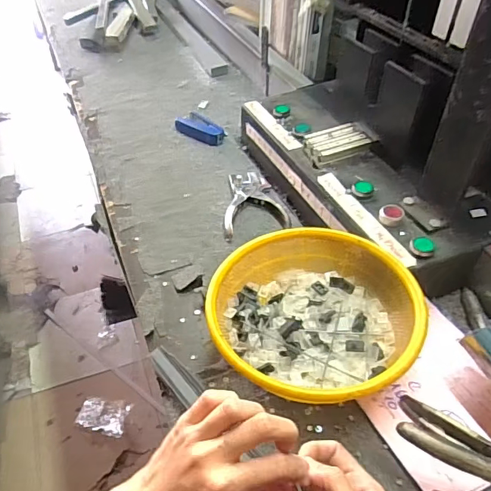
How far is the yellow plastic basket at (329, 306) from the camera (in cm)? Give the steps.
Edge pixels: (204, 313), (429, 313)
Physical size across the view ≈ 26.7 cm
Apparent size = 429 - 204 = 225 px
Focal length ≈ 450 px
Distance from the camera = focal length · physical size / apparent size = 450 · 26.7 / 225 = 53.4 cm
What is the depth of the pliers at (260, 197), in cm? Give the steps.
Edge pixels: (222, 223), (293, 223)
Physical size across the view ≈ 11.7 cm
Apparent size = 293 - 222 = 71 px
Distance from the camera = focal length · physical size / apparent size = 450 · 11.7 / 71 = 74.2 cm
